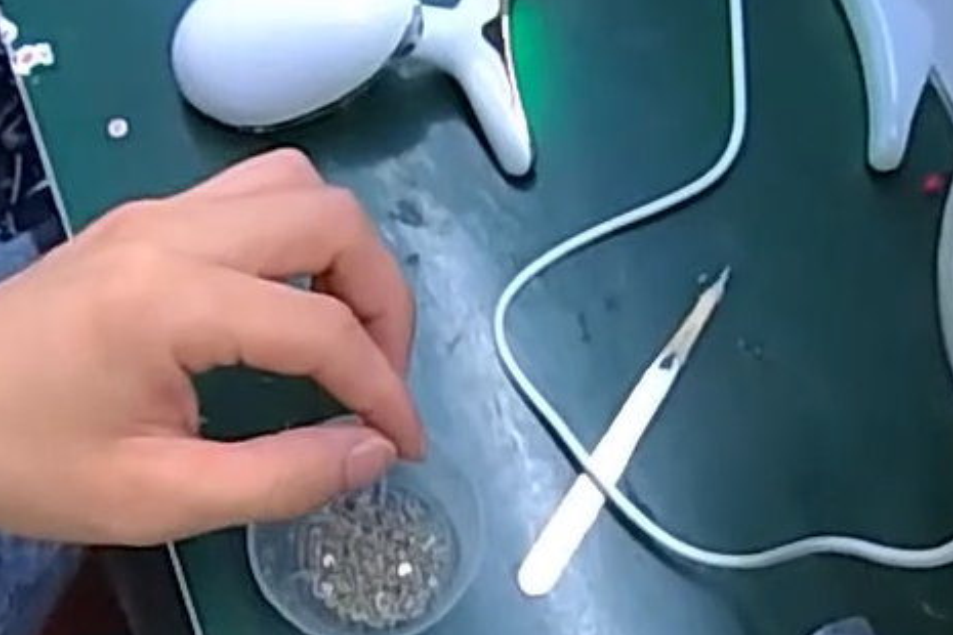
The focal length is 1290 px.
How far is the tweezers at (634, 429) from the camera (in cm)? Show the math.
Edges: (728, 273), (525, 597)
Real size parallel to the image plane: about 12.3 cm
Size in the image = sqrt((728 - 525)^2 + (597 - 273)^2) = 382 px
Depth = focal length * real size / size in the image = 1290 * 12.3 / 382 = 41.5 cm
